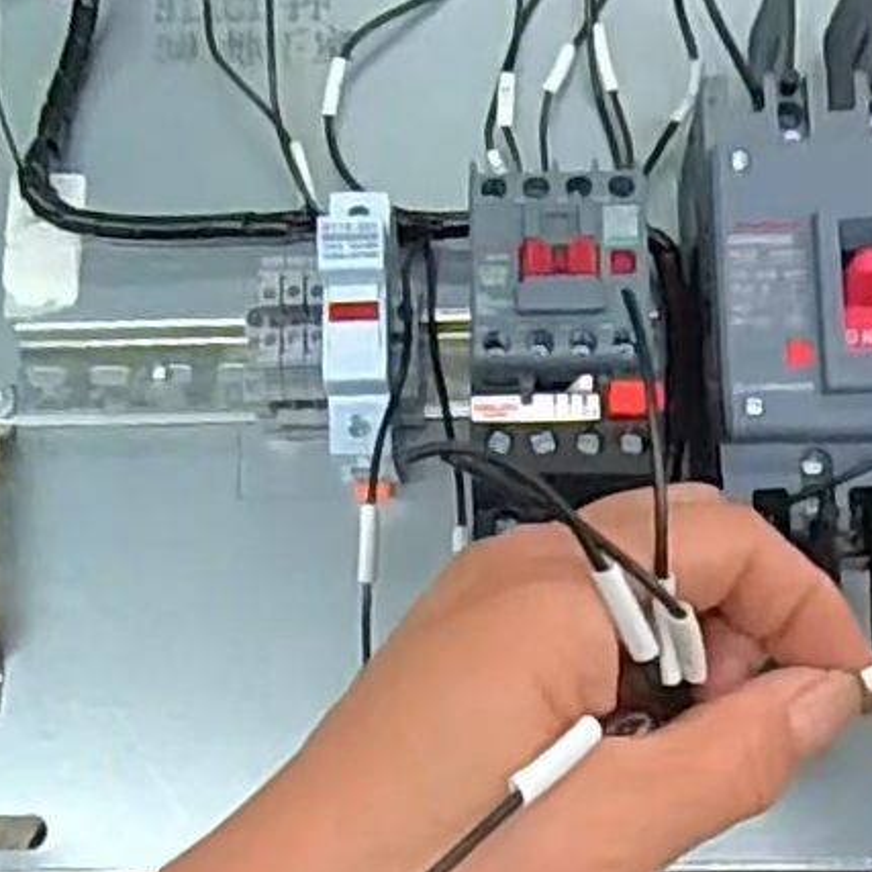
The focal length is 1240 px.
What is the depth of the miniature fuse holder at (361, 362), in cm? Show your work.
Edge pixels: (359, 191), (359, 495)
Physical size ≈ 8.6 cm
Apparent size = 495 - 191 = 304 px
Distance from the camera = focal length · physical size / apparent size = 1240 · 8.6 / 304 = 35.1 cm
